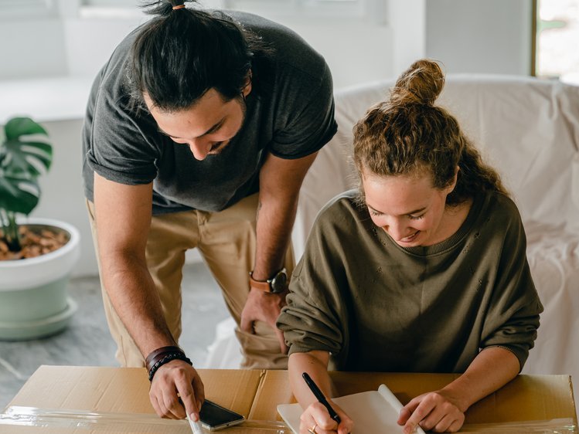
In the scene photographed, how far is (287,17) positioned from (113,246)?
6.39 feet

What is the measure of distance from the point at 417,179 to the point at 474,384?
32cm

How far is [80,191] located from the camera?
10.2ft

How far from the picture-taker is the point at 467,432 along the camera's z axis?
3.81 ft

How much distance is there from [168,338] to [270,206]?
1.34ft

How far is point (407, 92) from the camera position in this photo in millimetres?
1275

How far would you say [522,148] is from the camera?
2416 mm

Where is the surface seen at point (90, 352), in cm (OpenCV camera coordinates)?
(-64, 44, 269)

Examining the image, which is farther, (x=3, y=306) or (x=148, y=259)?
(x=3, y=306)

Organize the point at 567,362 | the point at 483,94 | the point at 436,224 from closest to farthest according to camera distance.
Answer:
1. the point at 436,224
2. the point at 567,362
3. the point at 483,94

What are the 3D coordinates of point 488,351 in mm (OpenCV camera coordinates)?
(318, 215, 1314)

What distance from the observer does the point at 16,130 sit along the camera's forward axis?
102 inches

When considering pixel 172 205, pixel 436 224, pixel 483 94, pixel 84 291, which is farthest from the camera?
pixel 84 291

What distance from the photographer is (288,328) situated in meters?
1.37

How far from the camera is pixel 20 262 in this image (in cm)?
261

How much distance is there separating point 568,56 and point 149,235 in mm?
1994

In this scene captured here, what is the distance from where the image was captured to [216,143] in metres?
1.33

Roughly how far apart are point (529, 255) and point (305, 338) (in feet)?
3.55

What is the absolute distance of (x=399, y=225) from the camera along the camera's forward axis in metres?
1.25

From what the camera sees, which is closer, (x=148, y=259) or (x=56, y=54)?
(x=148, y=259)

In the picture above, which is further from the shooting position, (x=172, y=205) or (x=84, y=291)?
(x=84, y=291)

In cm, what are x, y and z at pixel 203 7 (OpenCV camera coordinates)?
(-14, -34, 134)

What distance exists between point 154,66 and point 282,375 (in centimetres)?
53
